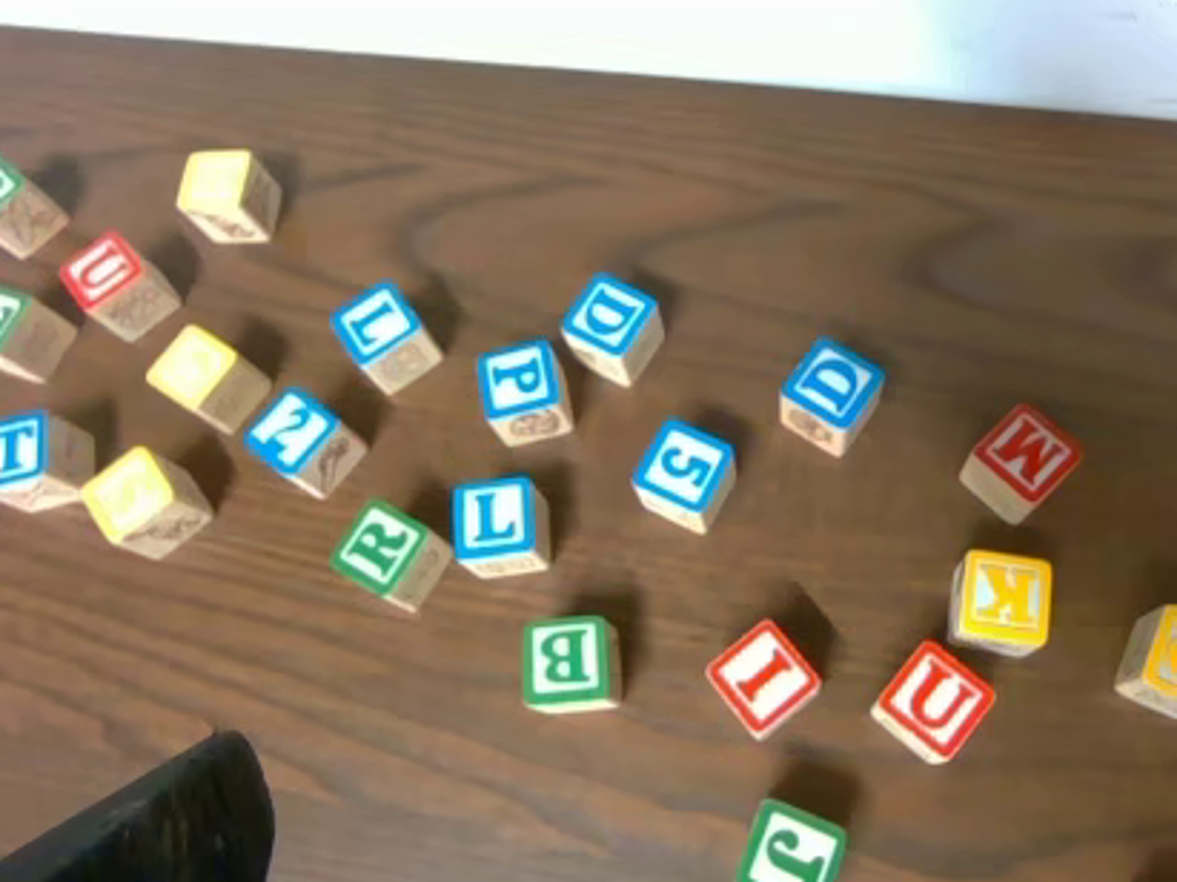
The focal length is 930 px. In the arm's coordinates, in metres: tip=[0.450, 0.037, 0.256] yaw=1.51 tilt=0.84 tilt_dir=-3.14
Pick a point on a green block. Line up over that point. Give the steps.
Green block: at (797, 843)
Where the gripper would land: (758, 835)
Error right in the image ~ 0.013 m
Error up in the image ~ -0.002 m
Image right, in the arm's axes = (cos(yaw), sin(yaw)) = (cos(1.51), sin(1.51)) = (0.061, 0.998)
Image up, in the arm's axes = (-sin(yaw), cos(yaw)) = (-0.998, 0.061)
Move = error right * image right + error up * image up = 0.013 * (0.061, 0.998) + (-0.002) * (-0.998, 0.061) = (0.003, 0.013) m
Target = tip + move = (0.450, 0.037) + (0.003, 0.013) = (0.453, 0.050) m
Distance to move = sqrt(0.003**2 + 0.013**2) = 0.013 m
Lined up to begin with (within 0.02 m)? 0.013 < 0.02, so yes
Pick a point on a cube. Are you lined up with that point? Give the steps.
Cube: at (829, 388)
Where the gripper would land: (758, 835)
Error right in the image ~ 0.029 m
Error up in the image ~ 0.160 m
Image right, in the arm's axes = (cos(yaw), sin(yaw)) = (cos(1.51), sin(1.51)) = (0.061, 0.998)
Image up, in the arm's axes = (-sin(yaw), cos(yaw)) = (-0.998, 0.061)
Move = error right * image right + error up * image up = 0.029 * (0.061, 0.998) + 0.160 * (-0.998, 0.061) = (-0.158, 0.039) m
Target = tip + move = (0.450, 0.037) + (-0.158, 0.039) = (0.292, 0.076) m
Distance to move = sqrt((-0.158)**2 + 0.039**2) = 0.163 m
Lined up (within 0.02 m)? 0.163 >= 0.02, so no
